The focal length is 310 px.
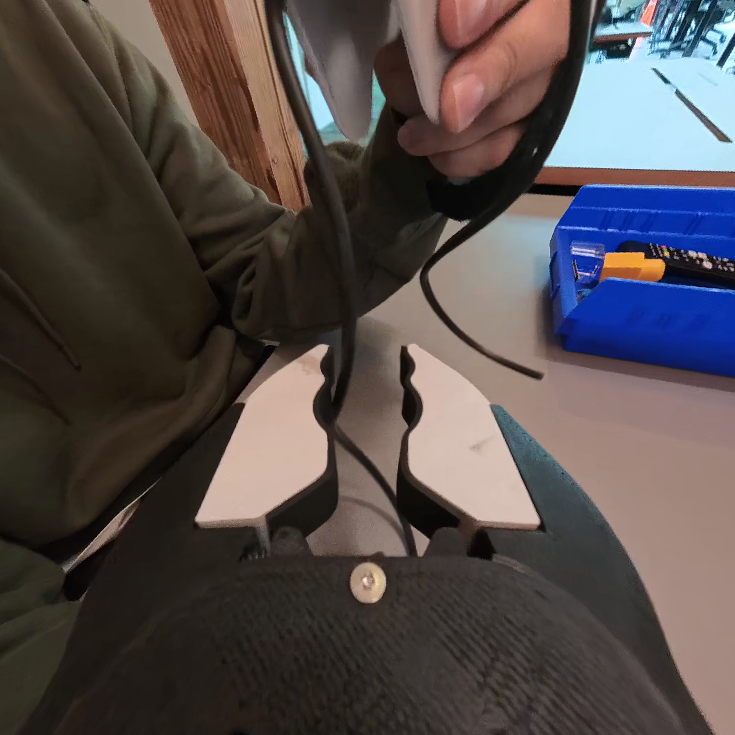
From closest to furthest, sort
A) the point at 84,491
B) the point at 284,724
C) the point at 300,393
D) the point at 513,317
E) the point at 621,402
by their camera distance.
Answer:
the point at 284,724 < the point at 300,393 < the point at 84,491 < the point at 621,402 < the point at 513,317

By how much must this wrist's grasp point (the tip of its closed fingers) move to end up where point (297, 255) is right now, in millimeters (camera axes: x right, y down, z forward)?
(-66, -98, 146)

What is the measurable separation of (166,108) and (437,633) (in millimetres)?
398

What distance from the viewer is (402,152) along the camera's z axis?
0.190 metres

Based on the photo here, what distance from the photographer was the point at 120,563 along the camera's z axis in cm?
5.6

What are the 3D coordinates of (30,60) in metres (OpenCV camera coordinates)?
(-0.230, -0.210, 0.211)

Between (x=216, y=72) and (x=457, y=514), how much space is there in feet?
3.002

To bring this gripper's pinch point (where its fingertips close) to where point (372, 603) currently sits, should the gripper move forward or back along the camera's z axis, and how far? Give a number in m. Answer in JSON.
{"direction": "back", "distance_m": 0.096}

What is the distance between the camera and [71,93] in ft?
0.737

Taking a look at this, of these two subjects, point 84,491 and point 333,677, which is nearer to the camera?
point 333,677

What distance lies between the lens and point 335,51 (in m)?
0.100

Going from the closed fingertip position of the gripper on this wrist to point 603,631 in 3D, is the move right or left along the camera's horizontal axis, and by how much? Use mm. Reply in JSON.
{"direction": "right", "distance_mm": 36}

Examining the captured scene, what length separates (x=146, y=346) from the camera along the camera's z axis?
11.89 inches

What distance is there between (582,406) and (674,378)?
0.106 metres

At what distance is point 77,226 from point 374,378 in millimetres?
289

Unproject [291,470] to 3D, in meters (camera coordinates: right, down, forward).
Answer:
(-0.018, 0.024, 0.073)

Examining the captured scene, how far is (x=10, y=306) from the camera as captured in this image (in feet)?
0.744

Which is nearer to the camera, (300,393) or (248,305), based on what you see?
(300,393)

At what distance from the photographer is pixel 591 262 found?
1.349 ft

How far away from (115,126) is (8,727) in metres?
0.372

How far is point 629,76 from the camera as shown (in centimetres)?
104.1

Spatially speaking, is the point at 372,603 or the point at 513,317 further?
the point at 513,317

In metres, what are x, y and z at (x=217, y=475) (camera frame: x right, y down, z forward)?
(-0.035, 0.025, 0.071)

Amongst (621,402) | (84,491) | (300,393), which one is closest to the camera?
(300,393)

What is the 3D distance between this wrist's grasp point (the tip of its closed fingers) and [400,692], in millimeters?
116

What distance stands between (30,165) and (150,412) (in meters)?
0.210

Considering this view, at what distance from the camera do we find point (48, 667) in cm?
17.4
